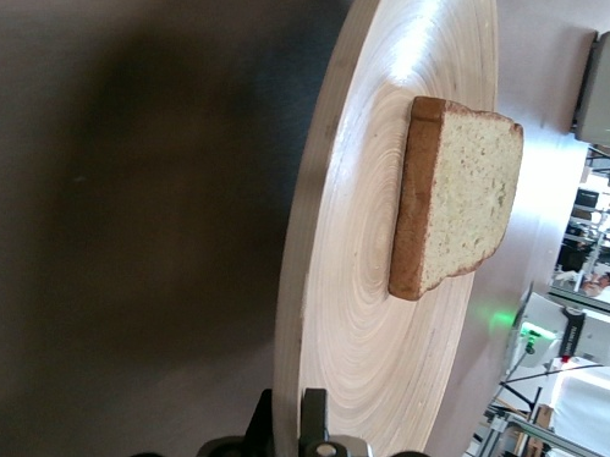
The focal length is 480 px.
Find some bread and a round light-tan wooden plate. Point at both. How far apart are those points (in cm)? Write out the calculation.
Bread: pixel (463, 153), depth ≈ 27.0 cm
Round light-tan wooden plate: pixel (418, 36), depth ≈ 22.3 cm
Gap in the image plane ≈ 5.9 cm
Depth gap = 27.0 - 22.3 = 4.7 cm
Total distance = sqrt(gap in the image plane^2 + depth gap^2) = sqrt(5.9^2 + 4.7^2) = 7.5 cm
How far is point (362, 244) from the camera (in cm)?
23.5
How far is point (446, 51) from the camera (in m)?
0.256
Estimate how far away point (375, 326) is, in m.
0.267
